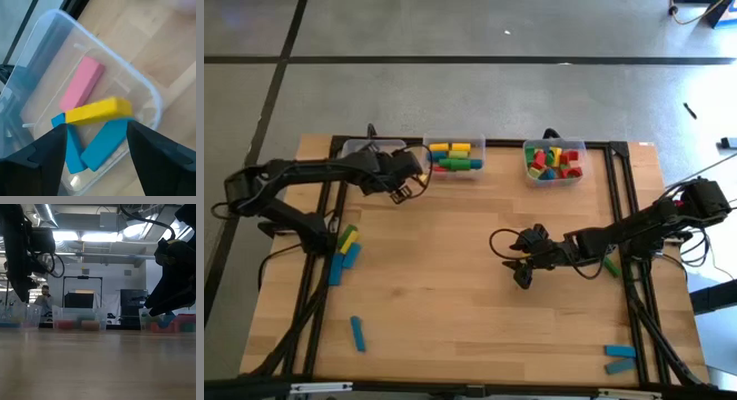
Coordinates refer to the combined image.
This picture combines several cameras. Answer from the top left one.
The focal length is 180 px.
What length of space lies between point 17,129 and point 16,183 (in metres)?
0.27

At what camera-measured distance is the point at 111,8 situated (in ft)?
0.70

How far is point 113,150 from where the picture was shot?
0.19m

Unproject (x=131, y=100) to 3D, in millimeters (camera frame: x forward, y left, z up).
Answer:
(202, -36, -3)

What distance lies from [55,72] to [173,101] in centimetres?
16.0

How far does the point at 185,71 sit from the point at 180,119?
0.153 feet

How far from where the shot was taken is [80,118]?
0.19 meters

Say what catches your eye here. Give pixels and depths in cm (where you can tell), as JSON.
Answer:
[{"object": "yellow block", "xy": [98, 110], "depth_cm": 17.9}, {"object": "clear bin", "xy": [13, 117]}]

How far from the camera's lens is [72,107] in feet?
0.72

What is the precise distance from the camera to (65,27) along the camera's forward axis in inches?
9.29

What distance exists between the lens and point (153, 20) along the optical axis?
192mm

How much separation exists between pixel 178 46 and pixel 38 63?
181 mm

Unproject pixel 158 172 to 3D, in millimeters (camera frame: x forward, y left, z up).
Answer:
(75, -24, -30)

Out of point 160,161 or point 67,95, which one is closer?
point 160,161

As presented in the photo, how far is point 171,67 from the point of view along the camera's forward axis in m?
0.18

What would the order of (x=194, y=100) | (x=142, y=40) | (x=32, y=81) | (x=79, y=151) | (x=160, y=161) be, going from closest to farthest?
(x=160, y=161) < (x=194, y=100) < (x=142, y=40) < (x=79, y=151) < (x=32, y=81)

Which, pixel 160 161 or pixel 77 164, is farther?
pixel 77 164

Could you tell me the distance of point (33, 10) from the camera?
1.49m
